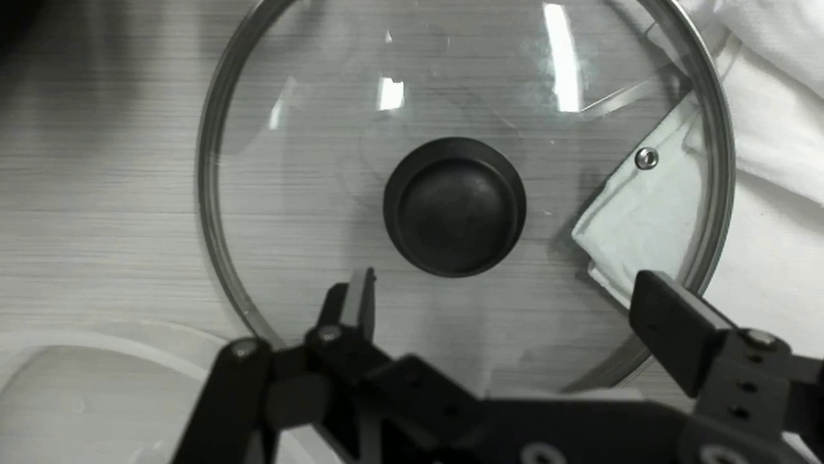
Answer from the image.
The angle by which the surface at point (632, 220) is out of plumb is 87°.
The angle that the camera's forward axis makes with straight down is 12°.
